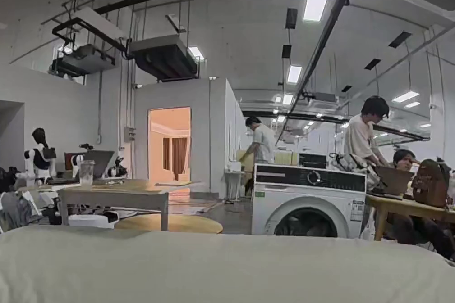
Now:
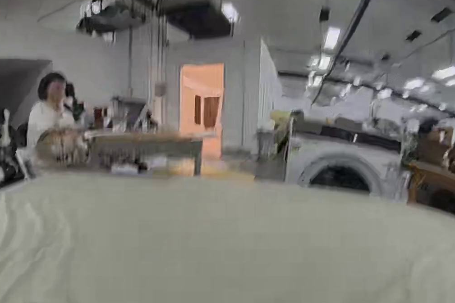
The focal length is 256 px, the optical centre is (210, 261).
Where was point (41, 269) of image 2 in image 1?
out of view
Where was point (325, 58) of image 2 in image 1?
[288, 95]
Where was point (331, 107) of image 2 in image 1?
[295, 144]
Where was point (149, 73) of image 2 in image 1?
[118, 117]
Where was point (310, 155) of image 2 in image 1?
[275, 202]
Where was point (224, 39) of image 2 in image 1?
[191, 81]
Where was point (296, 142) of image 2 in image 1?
[260, 190]
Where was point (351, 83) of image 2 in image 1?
[314, 117]
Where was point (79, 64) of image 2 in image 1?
[50, 107]
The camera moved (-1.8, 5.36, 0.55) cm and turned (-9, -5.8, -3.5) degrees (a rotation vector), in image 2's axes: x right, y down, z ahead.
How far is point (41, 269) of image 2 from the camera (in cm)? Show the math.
Match in image 1: out of view, so can't triangulate
Estimated depth ≈ 33.5 cm
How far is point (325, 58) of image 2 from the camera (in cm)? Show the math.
Match in image 1: (288, 95)
Lens distortion: too large to triangulate
Estimated depth ≈ 531.5 cm
